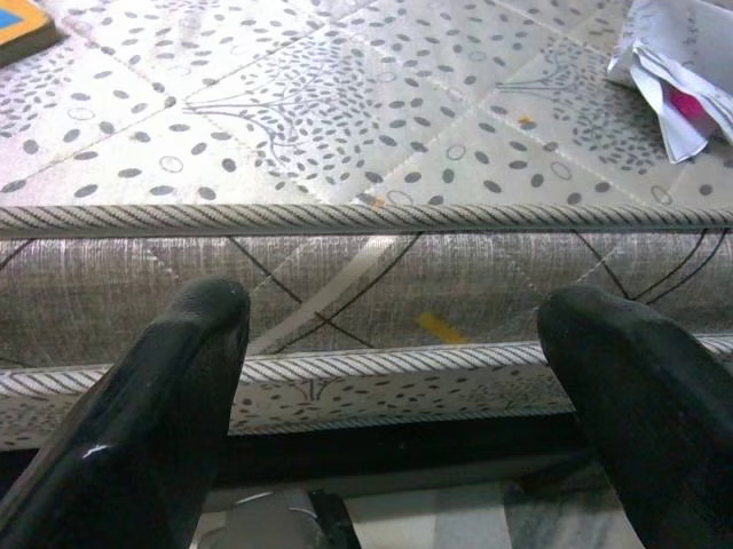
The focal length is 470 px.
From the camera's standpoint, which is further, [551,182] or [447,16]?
[447,16]

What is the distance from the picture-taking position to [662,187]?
225mm

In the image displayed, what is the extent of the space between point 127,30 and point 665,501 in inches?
11.93

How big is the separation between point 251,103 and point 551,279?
0.166m

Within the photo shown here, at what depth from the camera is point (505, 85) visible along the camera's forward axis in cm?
25.5

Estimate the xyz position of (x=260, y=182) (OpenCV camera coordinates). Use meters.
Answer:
(-0.046, -0.040, 0.201)

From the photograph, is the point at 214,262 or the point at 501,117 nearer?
the point at 214,262

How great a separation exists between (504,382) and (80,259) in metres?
0.227

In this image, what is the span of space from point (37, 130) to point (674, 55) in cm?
32.2

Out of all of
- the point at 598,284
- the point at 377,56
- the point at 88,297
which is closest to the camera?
the point at 88,297

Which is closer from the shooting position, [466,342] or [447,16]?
[466,342]

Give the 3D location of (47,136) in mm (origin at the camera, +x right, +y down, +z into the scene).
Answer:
(-140, -61, 204)

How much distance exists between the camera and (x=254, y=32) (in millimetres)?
261

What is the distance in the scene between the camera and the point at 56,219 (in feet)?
0.582

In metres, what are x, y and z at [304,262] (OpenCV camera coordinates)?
(-0.026, -0.005, 0.191)

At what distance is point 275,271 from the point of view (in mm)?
190

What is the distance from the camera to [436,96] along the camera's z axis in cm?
24.4

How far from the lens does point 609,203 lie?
21.6 centimetres

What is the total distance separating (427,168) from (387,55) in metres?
0.088

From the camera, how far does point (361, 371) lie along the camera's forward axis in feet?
0.734

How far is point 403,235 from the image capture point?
0.196m

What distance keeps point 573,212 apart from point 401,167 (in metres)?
0.079

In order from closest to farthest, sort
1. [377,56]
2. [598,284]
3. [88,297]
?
[88,297]
[598,284]
[377,56]
